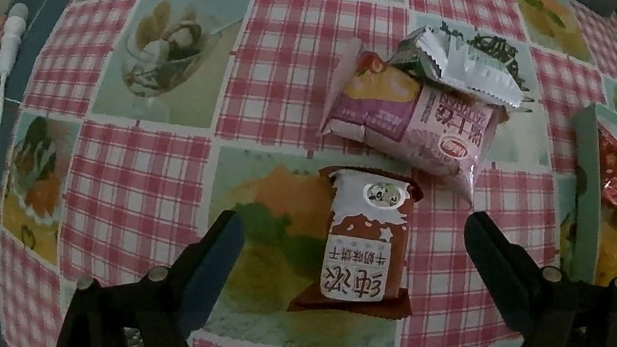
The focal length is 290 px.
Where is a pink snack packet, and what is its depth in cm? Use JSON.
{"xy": [427, 127], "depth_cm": 14.2}
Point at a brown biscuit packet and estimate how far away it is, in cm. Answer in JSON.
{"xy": [372, 203], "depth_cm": 13.5}
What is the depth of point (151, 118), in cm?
15.7
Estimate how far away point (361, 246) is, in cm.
12.8
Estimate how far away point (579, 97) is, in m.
0.22
